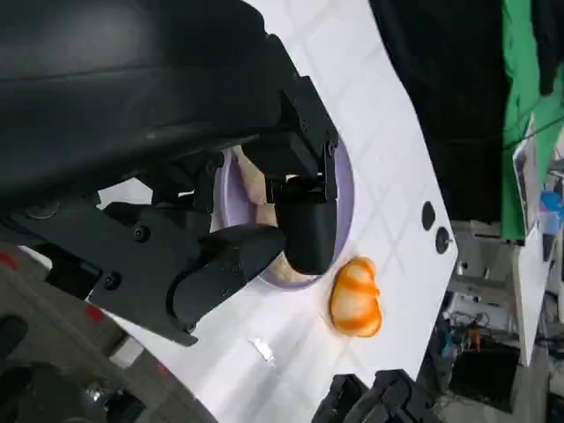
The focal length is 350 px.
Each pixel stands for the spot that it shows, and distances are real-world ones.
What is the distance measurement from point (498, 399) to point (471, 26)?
6.524 feet

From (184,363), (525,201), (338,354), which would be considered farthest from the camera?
(525,201)

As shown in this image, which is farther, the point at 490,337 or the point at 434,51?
the point at 490,337

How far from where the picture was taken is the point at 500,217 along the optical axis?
3.051 feet

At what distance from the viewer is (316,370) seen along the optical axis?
16.94 inches

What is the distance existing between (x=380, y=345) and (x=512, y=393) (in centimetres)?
184.6

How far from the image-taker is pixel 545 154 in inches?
41.92

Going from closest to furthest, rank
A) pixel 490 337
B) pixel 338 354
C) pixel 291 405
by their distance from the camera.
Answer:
pixel 291 405 < pixel 338 354 < pixel 490 337

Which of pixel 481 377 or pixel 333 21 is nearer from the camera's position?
pixel 333 21

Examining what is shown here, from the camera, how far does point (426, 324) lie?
67.5cm

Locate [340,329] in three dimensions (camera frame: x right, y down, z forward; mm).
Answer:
(69, 149, 442)

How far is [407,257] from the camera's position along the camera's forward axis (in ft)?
1.979

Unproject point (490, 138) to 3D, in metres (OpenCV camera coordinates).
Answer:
(0.483, -0.177, 0.817)

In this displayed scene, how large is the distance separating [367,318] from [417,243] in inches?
10.05

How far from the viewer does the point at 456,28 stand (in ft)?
2.341

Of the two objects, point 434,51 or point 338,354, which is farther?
point 434,51

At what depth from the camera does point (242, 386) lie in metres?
0.345

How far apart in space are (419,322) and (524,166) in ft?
1.691

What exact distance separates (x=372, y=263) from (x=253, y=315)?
0.204 m

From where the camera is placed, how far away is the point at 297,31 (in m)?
0.388

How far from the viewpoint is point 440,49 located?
2.483ft

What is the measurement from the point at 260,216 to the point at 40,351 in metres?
1.076

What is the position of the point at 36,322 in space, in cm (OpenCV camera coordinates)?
(-74.0, 32.5, 101.4)
